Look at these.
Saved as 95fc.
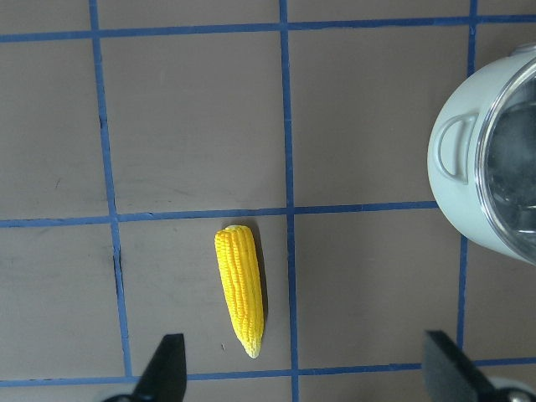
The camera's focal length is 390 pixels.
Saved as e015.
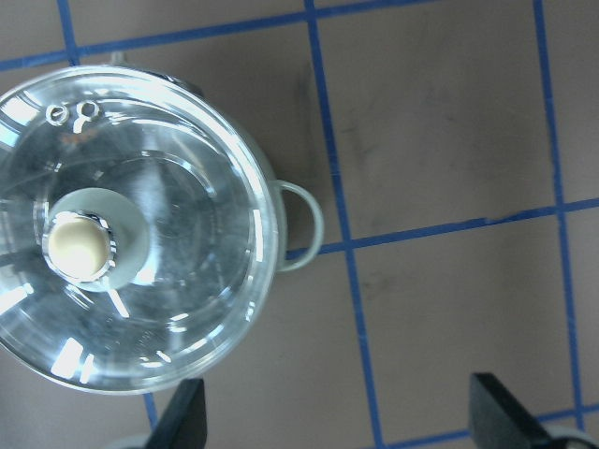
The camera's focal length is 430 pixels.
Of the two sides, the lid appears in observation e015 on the left.
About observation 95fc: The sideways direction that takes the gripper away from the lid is left.
